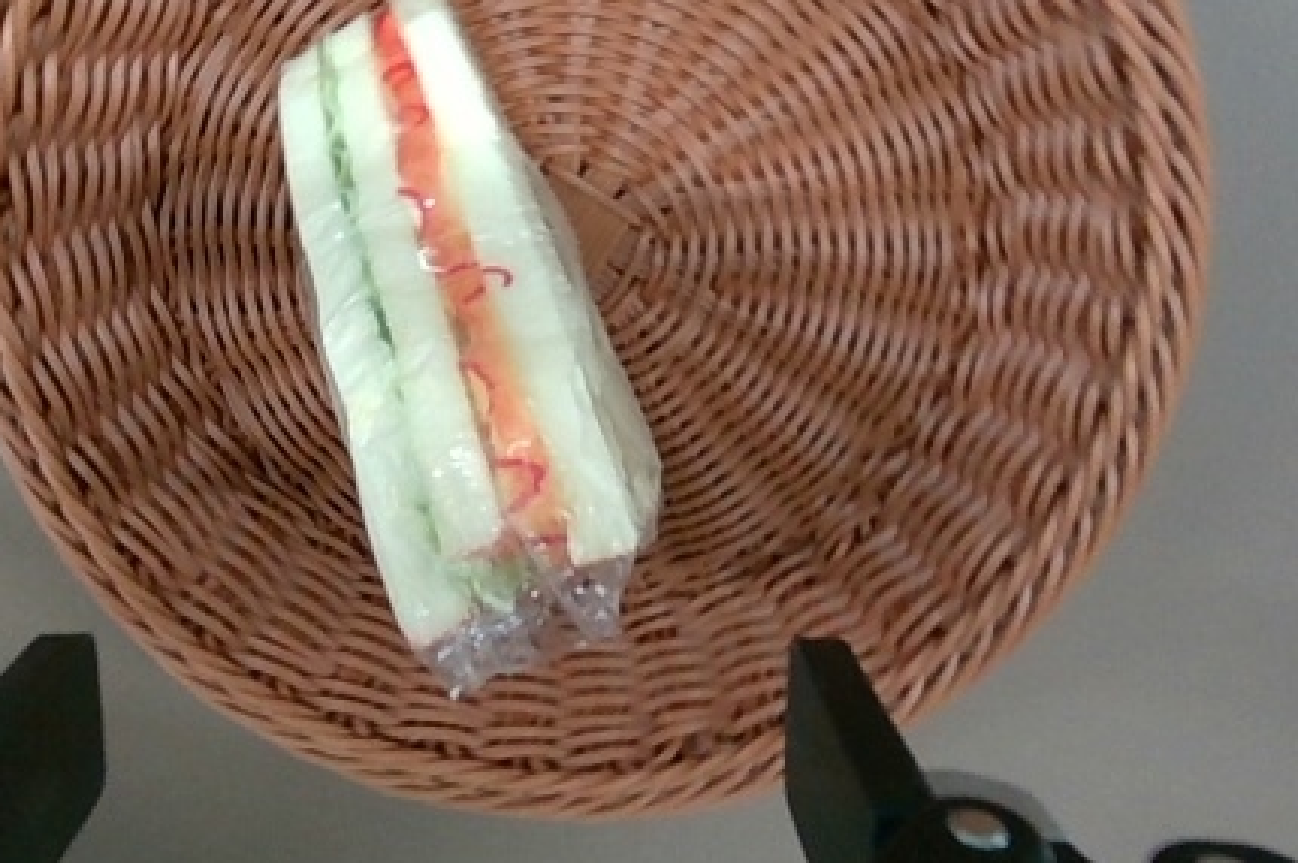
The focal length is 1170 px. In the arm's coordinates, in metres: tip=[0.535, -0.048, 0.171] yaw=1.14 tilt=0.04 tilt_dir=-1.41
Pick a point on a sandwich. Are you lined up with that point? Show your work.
Sandwich: at (457, 357)
Where the gripper would land: (479, 525)
Offset right in the picture ≈ -0.005 m
Offset up in the picture ≈ 0.025 m
Picture right, in the arm's axes = (cos(yaw), sin(yaw)) = (cos(1.14), sin(1.14)) = (0.418, 0.909)
Picture up, in the arm's axes = (-sin(yaw), cos(yaw)) = (-0.909, 0.418)
Move = offset right * picture right + offset up * picture up = -0.005 * (0.418, 0.909) + 0.025 * (-0.909, 0.418) = (-0.025, 0.006) m
Goal = tip + move = (0.535, -0.048) + (-0.025, 0.006) = (0.510, -0.042) m
Length of the move = sqrt((-0.025)^2 + 0.006^2) = 0.026 m
Lined up (within 0.02 m)? 0.026 >= 0.02, so no
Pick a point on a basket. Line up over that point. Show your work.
Basket: at (925, 146)
Where the gripper would land: (479, 525)
Offset right in the picture ≈ 0.108 m
Offset up in the picture ≈ 0.058 m
Picture right, in the arm's axes = (cos(yaw), sin(yaw)) = (cos(1.14), sin(1.14)) = (0.418, 0.909)
Picture up, in the arm's axes = (-sin(yaw), cos(yaw)) = (-0.909, 0.418)
Move = offset right * picture right + offset up * picture up = 0.108 * (0.418, 0.909) + 0.058 * (-0.909, 0.418) = (-0.008, 0.122) m
Goal = tip + move = (0.535, -0.048) + (-0.008, 0.122) = (0.527, 0.074) m
Length of the move = sqrt((-0.008)^2 + 0.122^2) = 0.122 m
Already lined up (within 0.02 m)? 0.122 >= 0.02, so no
